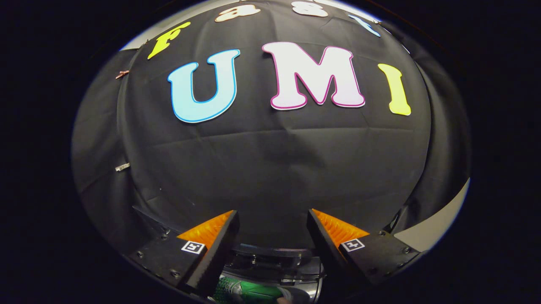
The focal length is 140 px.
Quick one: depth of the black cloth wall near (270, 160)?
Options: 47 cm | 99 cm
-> 47 cm
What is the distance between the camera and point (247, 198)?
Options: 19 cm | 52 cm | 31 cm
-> 52 cm
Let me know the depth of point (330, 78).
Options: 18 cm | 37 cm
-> 37 cm
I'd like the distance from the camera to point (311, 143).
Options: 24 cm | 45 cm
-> 45 cm
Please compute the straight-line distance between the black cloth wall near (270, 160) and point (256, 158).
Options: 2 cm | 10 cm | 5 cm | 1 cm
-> 5 cm
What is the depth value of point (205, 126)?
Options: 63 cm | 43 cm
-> 43 cm
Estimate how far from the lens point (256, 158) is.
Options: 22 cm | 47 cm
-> 47 cm
